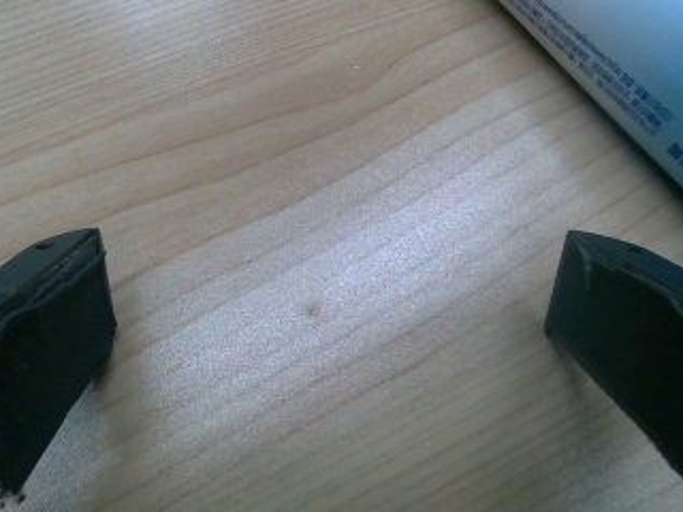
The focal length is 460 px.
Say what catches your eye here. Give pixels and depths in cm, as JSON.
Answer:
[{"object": "tube", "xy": [660, 73], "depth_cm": 10.9}]

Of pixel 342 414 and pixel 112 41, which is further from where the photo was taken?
pixel 112 41

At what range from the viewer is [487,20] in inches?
5.54

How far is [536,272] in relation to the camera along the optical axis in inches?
4.36

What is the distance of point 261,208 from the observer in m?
0.110

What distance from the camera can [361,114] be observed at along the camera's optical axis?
12.3 centimetres

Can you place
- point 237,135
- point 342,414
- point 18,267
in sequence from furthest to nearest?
point 237,135
point 342,414
point 18,267

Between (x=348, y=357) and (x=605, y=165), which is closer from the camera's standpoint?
(x=348, y=357)

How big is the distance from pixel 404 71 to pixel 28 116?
0.332 feet

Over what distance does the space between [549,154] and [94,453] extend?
0.126 metres

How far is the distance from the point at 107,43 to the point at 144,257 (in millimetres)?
68

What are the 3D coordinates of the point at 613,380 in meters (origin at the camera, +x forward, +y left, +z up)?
(0.079, -0.044, -0.020)

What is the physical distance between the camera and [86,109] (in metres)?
0.116

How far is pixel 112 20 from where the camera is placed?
12.8 centimetres

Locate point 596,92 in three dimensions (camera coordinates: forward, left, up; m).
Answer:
(0.124, -0.065, 0.042)

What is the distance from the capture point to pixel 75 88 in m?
0.118

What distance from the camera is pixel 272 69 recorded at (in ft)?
0.415
